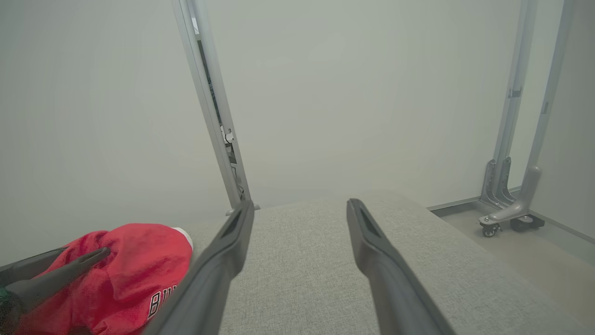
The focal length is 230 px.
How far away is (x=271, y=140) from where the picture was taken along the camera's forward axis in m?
0.729

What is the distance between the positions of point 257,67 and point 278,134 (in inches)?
7.90

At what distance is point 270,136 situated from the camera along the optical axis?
2.372ft

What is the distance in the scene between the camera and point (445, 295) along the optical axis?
9.30 inches

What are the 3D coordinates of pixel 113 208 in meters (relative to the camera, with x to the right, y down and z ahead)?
(-0.561, 0.130, 0.695)

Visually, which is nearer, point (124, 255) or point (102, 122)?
point (124, 255)

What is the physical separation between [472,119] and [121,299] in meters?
1.087

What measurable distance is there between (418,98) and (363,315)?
0.745 metres

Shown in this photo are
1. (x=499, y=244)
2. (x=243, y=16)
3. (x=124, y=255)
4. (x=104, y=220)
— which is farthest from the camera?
(x=499, y=244)

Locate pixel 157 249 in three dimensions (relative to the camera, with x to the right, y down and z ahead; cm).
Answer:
(-17.2, 10.4, 28.3)

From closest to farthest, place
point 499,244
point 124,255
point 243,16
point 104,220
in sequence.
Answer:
point 124,255, point 243,16, point 104,220, point 499,244

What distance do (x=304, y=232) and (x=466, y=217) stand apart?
1077 millimetres

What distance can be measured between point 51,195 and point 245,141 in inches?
23.00

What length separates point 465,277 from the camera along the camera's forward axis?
0.828 feet

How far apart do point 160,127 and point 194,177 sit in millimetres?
175

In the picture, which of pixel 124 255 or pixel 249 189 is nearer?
pixel 124 255

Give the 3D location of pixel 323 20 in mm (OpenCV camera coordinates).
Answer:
(76, -405, 631)

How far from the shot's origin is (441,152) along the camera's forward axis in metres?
0.872

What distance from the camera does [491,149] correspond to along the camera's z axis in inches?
36.07

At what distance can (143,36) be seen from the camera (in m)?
0.570

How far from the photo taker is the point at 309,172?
794 mm

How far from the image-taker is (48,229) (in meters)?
0.670

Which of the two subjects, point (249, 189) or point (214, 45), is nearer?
point (214, 45)
